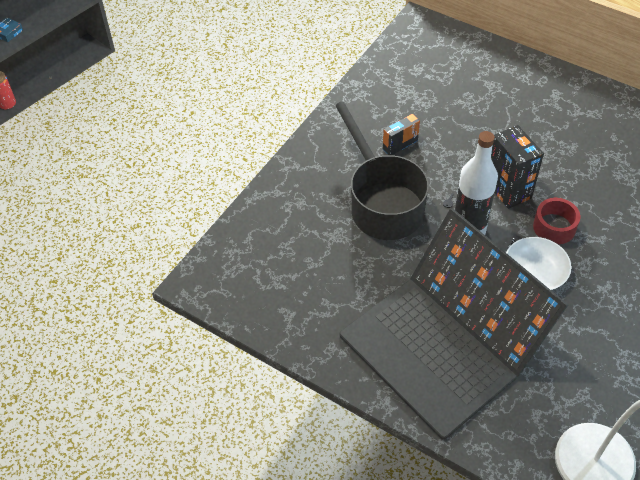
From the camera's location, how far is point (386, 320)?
6.135 feet

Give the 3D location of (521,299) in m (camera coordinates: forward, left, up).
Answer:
(1.759, -0.392, -0.116)

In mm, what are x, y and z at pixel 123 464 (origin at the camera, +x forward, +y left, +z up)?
(2661, 578, -660)

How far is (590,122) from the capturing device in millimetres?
2212

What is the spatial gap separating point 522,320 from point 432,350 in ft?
0.63

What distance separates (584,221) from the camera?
6.663 feet

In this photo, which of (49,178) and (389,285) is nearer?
(389,285)

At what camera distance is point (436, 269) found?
74.12 inches

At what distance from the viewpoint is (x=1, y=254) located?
3.12m

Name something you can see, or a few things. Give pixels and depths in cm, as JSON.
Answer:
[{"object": "box", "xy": [401, 134], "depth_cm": 212.0}, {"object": "bottle", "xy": [478, 185], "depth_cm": 184.8}]

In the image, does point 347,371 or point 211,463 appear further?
point 211,463

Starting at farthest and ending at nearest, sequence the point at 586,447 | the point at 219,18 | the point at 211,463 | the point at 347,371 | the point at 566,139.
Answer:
1. the point at 219,18
2. the point at 211,463
3. the point at 566,139
4. the point at 347,371
5. the point at 586,447

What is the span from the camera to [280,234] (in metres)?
2.02

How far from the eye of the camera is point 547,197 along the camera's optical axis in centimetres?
207.4

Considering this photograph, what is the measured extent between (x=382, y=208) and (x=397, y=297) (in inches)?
9.72

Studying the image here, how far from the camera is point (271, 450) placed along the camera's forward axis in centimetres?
268.0

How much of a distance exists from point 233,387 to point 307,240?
0.95 m

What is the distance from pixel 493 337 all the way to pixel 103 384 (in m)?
1.46
